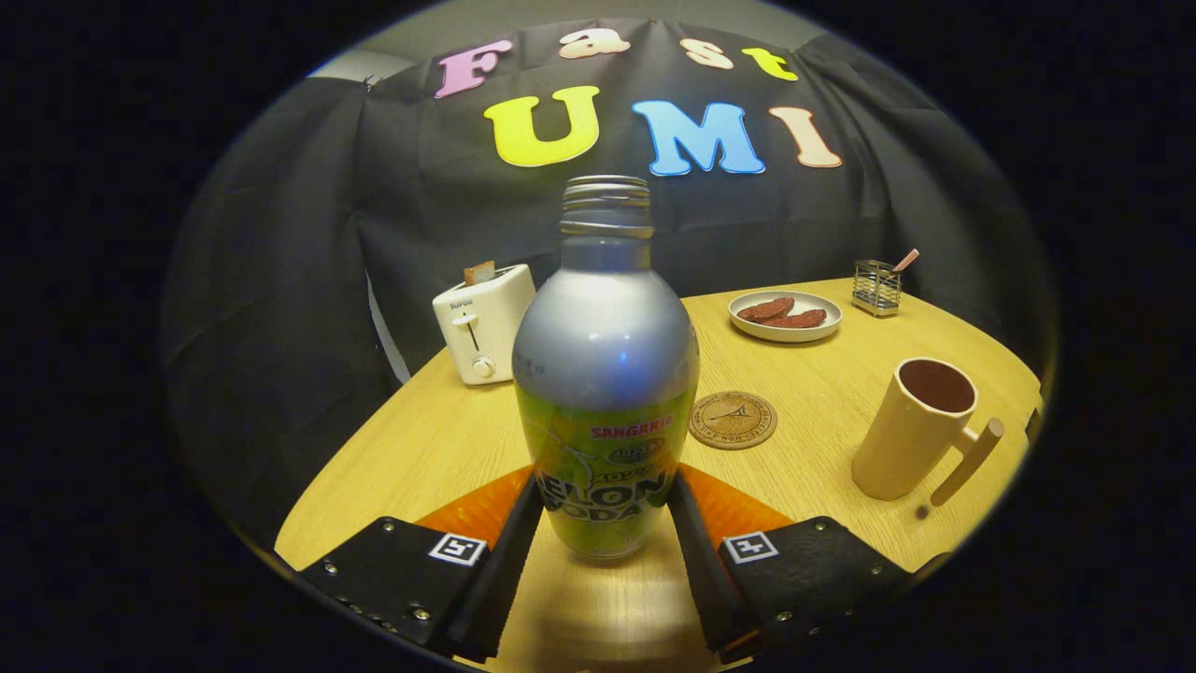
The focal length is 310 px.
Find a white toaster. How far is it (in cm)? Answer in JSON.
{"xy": [479, 309], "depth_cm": 34.7}
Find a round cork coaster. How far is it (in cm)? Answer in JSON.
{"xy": [733, 419], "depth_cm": 24.6}
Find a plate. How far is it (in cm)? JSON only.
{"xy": [790, 335], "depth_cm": 34.9}
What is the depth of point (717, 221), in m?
0.645
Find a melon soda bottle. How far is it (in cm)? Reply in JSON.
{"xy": [604, 361], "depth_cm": 7.6}
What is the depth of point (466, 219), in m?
0.606
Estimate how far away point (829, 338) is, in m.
0.347
